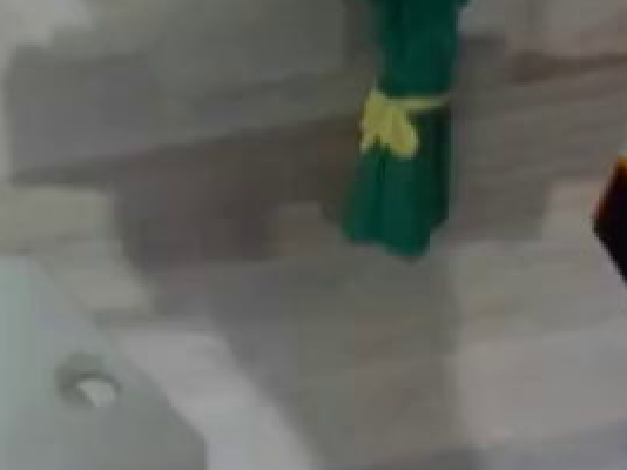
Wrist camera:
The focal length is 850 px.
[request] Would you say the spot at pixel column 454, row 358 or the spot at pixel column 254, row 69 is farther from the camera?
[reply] the spot at pixel column 454, row 358
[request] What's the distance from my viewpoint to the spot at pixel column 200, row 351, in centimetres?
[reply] 27.2 cm
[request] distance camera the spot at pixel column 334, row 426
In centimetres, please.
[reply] 29.4 cm
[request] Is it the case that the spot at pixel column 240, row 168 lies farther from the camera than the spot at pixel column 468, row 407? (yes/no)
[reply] no
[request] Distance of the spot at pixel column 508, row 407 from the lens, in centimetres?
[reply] 30.4 cm
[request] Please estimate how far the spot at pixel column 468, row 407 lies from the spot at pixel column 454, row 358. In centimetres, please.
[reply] 2.1 cm
